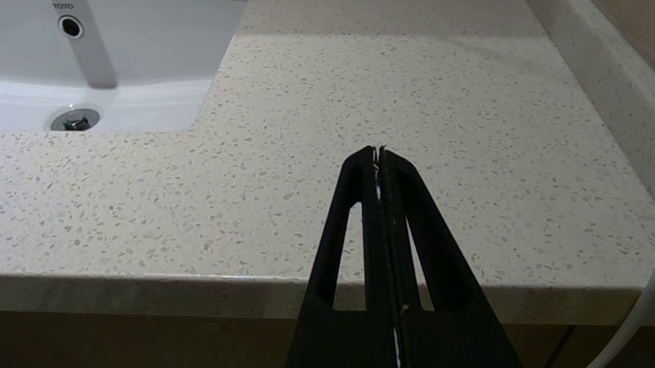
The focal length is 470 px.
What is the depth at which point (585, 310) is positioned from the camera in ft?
0.835

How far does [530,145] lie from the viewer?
1.062 ft

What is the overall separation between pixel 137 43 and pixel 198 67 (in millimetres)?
80

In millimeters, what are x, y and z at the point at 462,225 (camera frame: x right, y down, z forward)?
(79, 24, 274)

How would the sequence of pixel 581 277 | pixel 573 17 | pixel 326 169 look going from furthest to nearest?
pixel 573 17 → pixel 326 169 → pixel 581 277

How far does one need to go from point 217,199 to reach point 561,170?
0.223 meters

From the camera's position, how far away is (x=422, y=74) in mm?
392

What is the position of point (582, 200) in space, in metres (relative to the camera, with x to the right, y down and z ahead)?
(0.159, 0.010, 0.288)

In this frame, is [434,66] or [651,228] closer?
[651,228]

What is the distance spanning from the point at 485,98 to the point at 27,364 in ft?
1.296

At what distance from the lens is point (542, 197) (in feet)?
0.948

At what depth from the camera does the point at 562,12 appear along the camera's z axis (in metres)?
0.408

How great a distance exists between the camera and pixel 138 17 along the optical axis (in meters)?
0.583

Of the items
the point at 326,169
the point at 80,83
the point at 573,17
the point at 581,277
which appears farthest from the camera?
the point at 80,83

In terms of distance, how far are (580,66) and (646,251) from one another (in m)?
0.178

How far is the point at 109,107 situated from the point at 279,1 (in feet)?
0.866

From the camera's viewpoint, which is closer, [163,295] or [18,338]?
[163,295]

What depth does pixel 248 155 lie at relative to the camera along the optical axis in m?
0.323

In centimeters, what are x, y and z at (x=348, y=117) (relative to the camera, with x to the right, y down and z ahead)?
(1.6, -5.0, 35.1)

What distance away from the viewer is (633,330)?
237mm

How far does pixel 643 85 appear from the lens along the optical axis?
0.303 metres

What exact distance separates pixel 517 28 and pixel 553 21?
34 mm

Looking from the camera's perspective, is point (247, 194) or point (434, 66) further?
point (434, 66)
